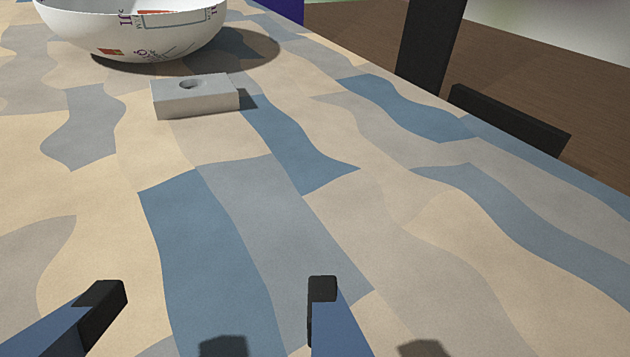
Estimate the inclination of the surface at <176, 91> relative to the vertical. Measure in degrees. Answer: about 90 degrees
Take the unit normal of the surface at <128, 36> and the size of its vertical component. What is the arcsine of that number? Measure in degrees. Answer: about 19 degrees
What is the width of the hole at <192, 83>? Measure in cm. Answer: about 2.1 cm
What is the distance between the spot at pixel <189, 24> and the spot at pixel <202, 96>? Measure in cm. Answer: about 9.7 cm
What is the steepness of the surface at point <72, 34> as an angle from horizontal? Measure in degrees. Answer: about 69 degrees
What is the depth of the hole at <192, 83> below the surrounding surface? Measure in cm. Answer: about 0.6 cm
